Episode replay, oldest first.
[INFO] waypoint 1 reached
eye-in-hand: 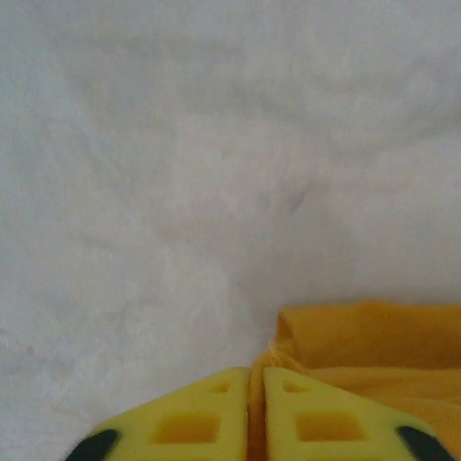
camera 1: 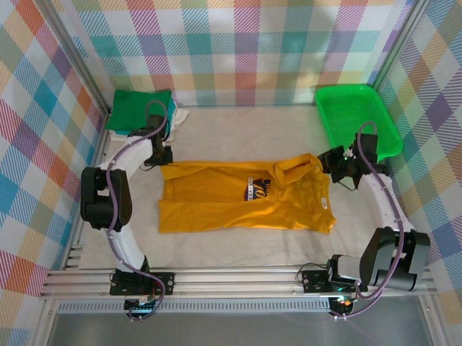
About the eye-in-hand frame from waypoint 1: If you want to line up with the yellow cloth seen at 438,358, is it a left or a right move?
From what I can see, right.
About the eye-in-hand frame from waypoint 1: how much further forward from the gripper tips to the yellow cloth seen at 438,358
Looks like 5cm.
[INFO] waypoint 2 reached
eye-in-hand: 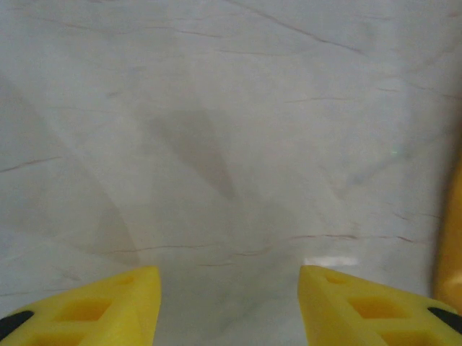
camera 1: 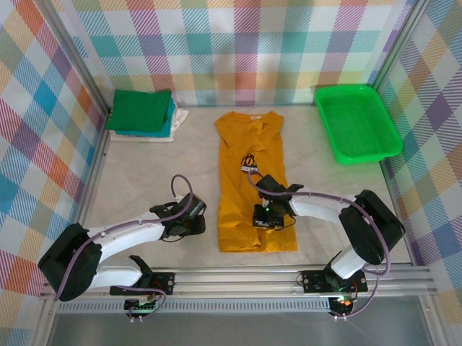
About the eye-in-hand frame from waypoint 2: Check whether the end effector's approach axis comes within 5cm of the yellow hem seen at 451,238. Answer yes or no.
No.
